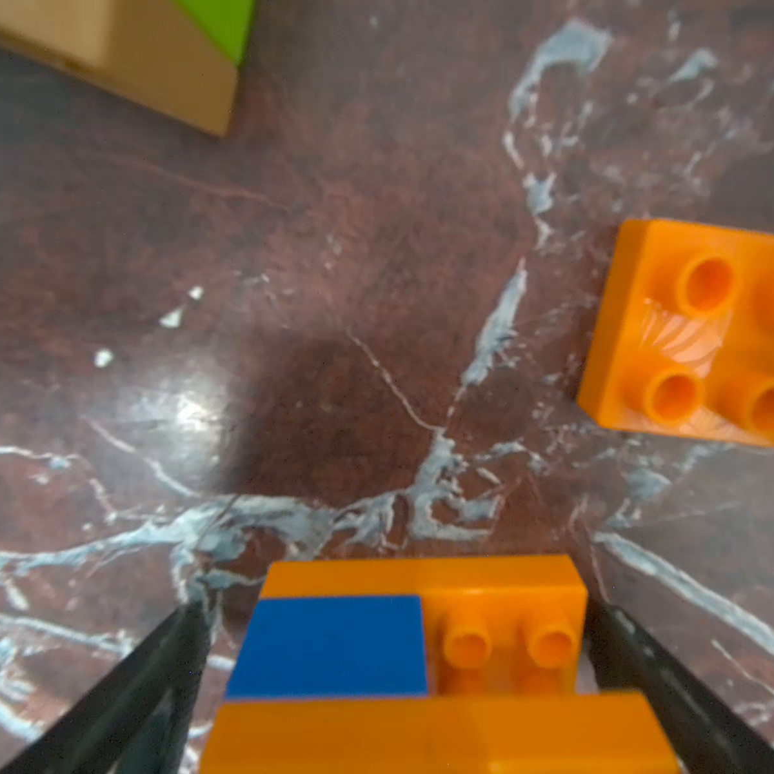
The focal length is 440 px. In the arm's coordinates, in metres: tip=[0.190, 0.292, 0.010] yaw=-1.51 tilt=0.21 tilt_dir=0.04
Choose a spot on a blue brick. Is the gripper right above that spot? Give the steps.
Blue brick: at (322, 646)
Where the gripper would land: (397, 618)
Error right in the picture ≈ -0.013 m
Error up in the picture ≈ 0.015 m (measured parallel to the ground, though from here the point appears below the landing spot)
Picture right, in the arm's axes = (cos(yaw), sin(yaw)) = (cos(-1.51), sin(-1.51)) = (0.061, -0.998)
Picture up, in the arm's axes = (-sin(yaw), cos(yaw)) = (0.998, 0.061)
Move = error right × picture right + error up × picture up = -0.013 × (0.061, -0.998) + 0.015 × (0.998, 0.061) = (0.014, 0.014) m
New position = tip + move = (0.190, 0.292) + (0.014, 0.014) = (0.204, 0.306) m
Distance to move = √(0.014² + 0.014²) = 0.01980 m
Lined up (within 0.02 m)? 0.01980 < 0.02, so yes
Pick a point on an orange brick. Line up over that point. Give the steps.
Orange brick: at (722, 304)
Where the gripper would land: (397, 618)
Error right in the picture ≈ 0.047 m
Error up in the picture ≈ 0.067 m
Picture right, in the arm's axes = (cos(yaw), sin(yaw)) = (cos(-1.51), sin(-1.51)) = (0.061, -0.998)
Picture up, in the arm's axes = (-sin(yaw), cos(yaw)) = (0.998, 0.061)
Move = error right × picture right + error up × picture up = 0.047 × (0.061, -0.998) + 0.067 × (0.998, 0.061) = (0.070, -0.043) m
New position = tip + move = (0.190, 0.292) + (0.070, -0.043) = (0.260, 0.249) m
Distance to move = √(0.070² + (-0.043)²) = 0.082 m
Lined up to begin with (within 0.02 m)? 0.082 ≥ 0.02, so no
